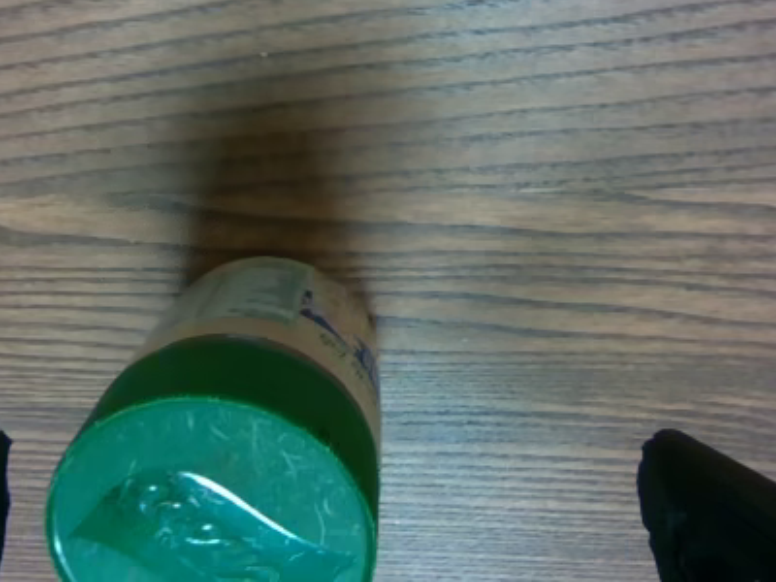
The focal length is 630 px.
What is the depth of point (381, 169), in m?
0.18
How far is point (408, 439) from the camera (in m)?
0.21
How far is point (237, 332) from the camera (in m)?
0.13
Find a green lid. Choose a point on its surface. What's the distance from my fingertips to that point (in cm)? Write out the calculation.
Where the fingertips would meet: at (338, 460), depth ≈ 9.5 cm
Green lid: at (204, 495), depth ≈ 11.6 cm
Forward = object depth - fingertip depth = 11.6 - 9.5 = 2.1 cm
Right of the fingertips ≈ -2.5 cm
Down from the fingertips ≈ 1.5 cm
Straight-line distance = √(forward² + right² + down²) = √(2.1² + (-2.5)² + 1.5²) = 3.6 cm
